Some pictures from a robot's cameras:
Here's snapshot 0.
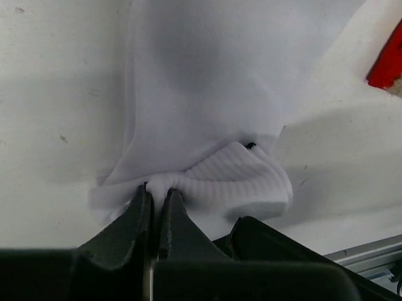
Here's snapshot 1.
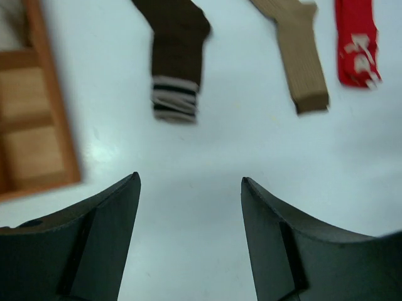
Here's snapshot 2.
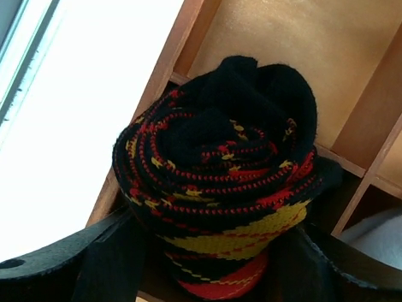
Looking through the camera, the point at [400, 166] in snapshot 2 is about 16 cm away.
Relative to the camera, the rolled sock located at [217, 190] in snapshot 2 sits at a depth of 9 cm.
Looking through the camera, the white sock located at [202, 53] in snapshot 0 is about 13 cm away.
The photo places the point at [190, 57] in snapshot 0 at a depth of 13 cm.
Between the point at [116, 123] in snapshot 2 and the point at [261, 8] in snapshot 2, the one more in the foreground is the point at [261, 8] in snapshot 2.
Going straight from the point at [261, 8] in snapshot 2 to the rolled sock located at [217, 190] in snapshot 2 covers 10 cm.
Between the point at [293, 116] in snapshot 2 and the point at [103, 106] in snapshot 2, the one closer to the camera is the point at [293, 116] in snapshot 2.
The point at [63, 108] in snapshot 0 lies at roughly 12 cm from the camera.
